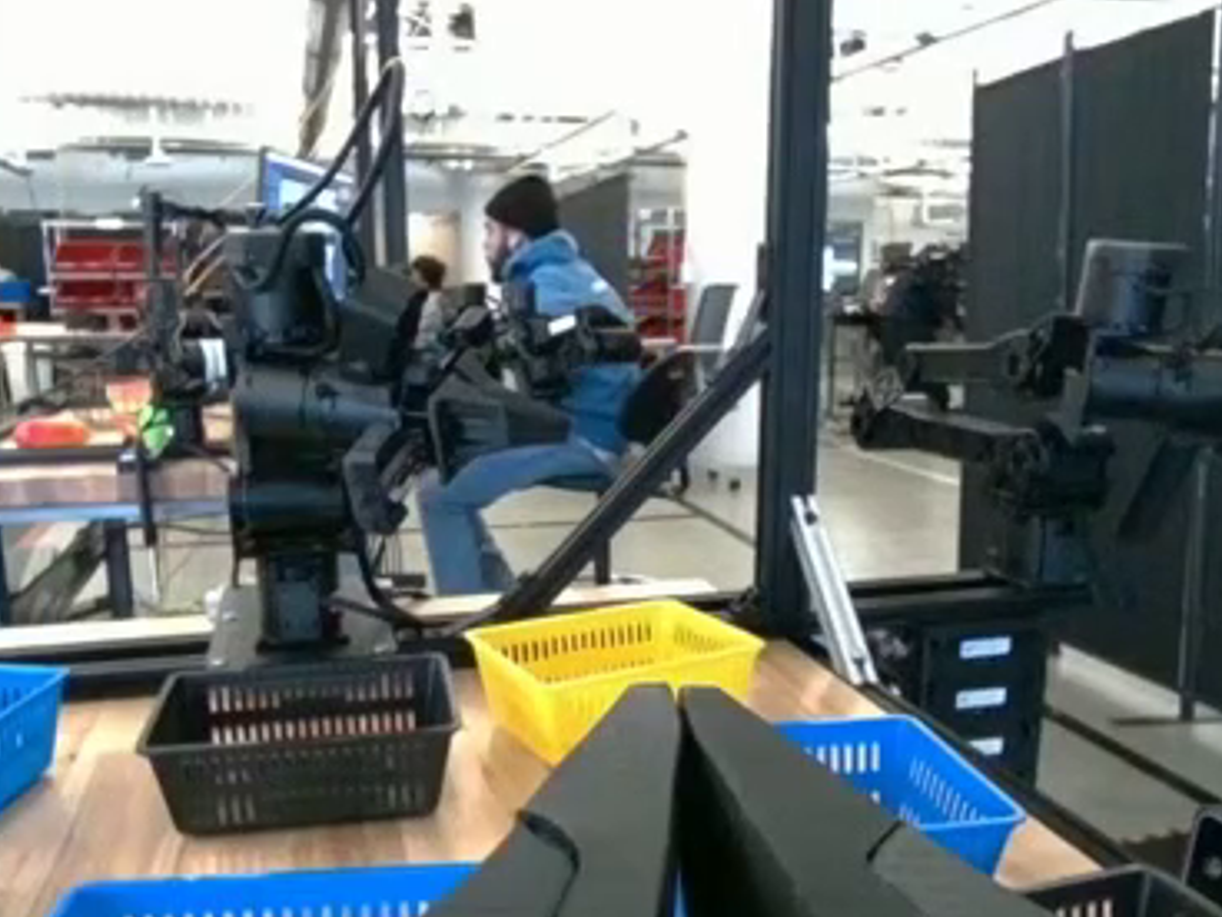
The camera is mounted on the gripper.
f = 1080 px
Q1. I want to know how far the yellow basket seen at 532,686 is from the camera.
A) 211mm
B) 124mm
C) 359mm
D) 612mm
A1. D)

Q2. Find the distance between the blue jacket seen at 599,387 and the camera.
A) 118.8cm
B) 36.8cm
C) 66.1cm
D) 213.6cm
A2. C)

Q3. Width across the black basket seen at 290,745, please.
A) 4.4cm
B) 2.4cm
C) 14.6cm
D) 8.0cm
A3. C)

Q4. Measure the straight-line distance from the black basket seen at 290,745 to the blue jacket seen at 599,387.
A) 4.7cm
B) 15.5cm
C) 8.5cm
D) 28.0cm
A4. D)

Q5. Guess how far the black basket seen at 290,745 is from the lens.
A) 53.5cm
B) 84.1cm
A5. A)

